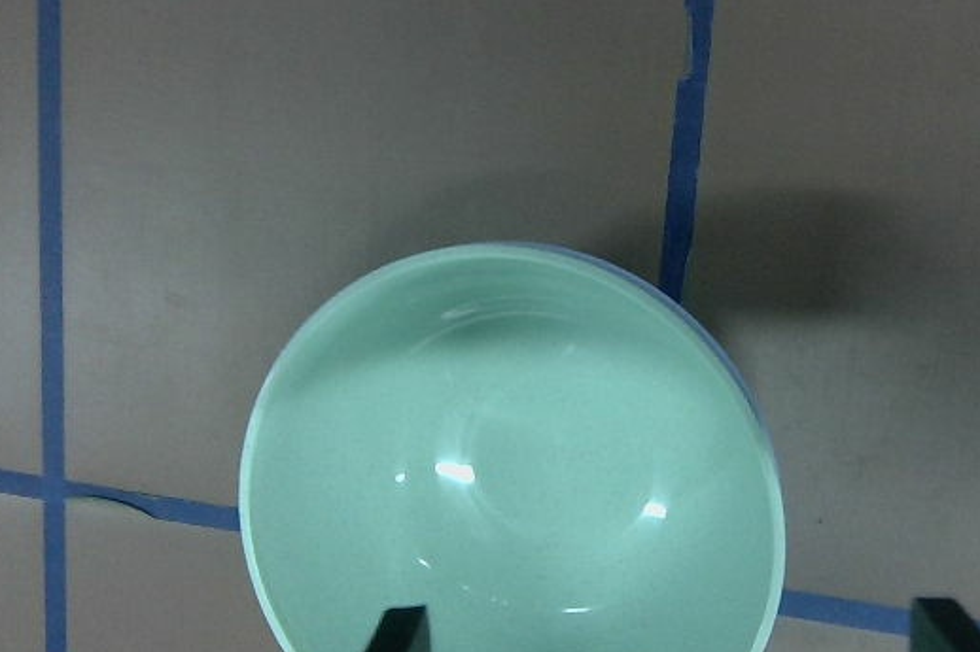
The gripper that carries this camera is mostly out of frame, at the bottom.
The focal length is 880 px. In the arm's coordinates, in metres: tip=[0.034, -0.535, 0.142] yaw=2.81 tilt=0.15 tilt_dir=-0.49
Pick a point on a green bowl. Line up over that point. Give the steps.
Green bowl: pixel (502, 439)
Where the gripper would land: (697, 458)
Gap right in the image ~ -0.068 m
Gap up in the image ~ 0.002 m
Image right, in the arm's axes = (cos(yaw), sin(yaw)) = (cos(2.81), sin(2.81)) = (-0.946, 0.326)
Image up, in the arm's axes = (-sin(yaw), cos(yaw)) = (-0.326, -0.946)
Move = gap right * image right + gap up * image up = -0.068 * (-0.946, 0.326) + 0.002 * (-0.326, -0.946) = (0.064, -0.024) m
Target = tip + move = (0.034, -0.535) + (0.064, -0.024) = (0.098, -0.559) m
Distance to move = sqrt(0.064**2 + (-0.024)**2) = 0.068 m
Lined up to begin with (within 0.02 m)? 0.068 >= 0.02, so no
